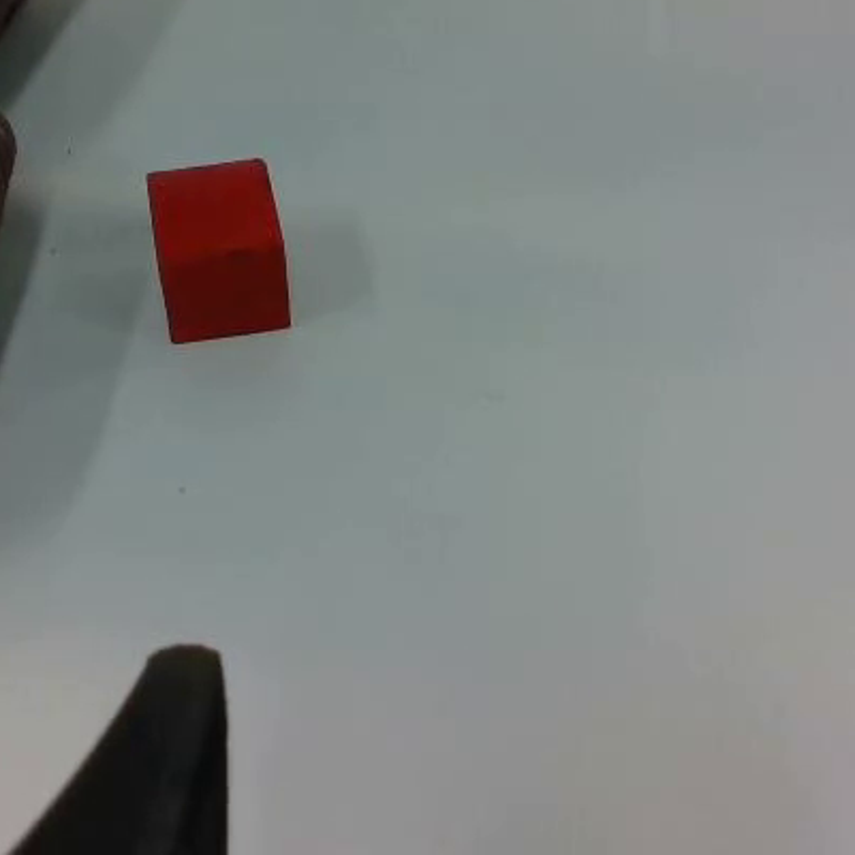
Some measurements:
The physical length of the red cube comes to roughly 6.6 cm.
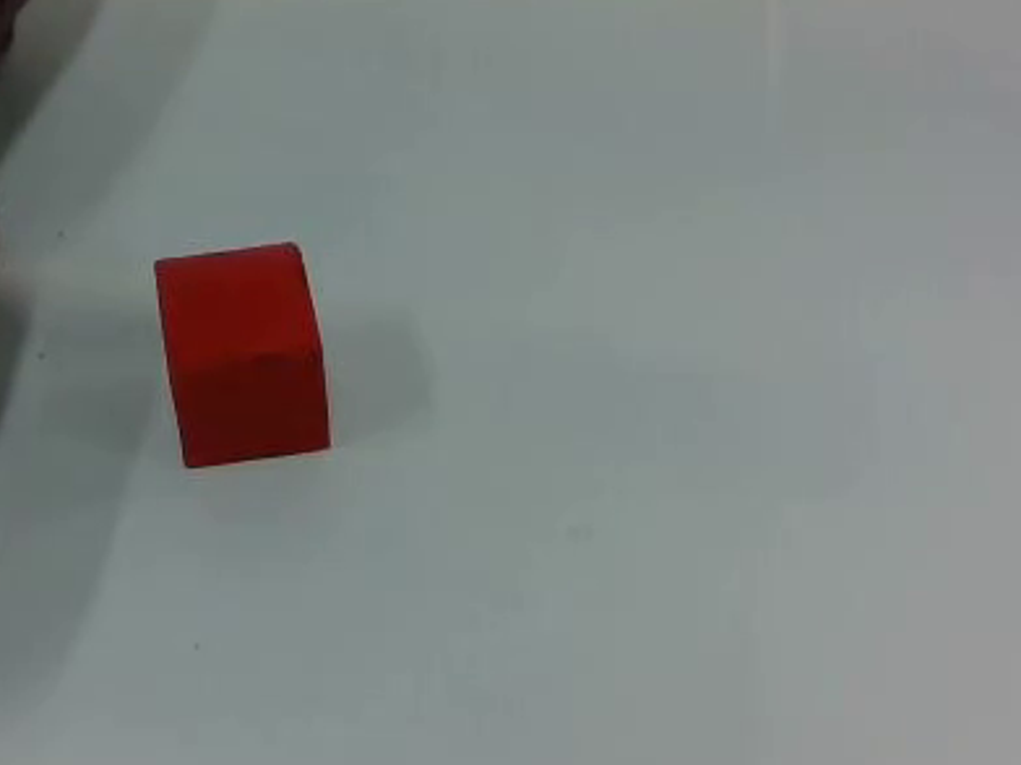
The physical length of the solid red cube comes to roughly 6.7 cm.
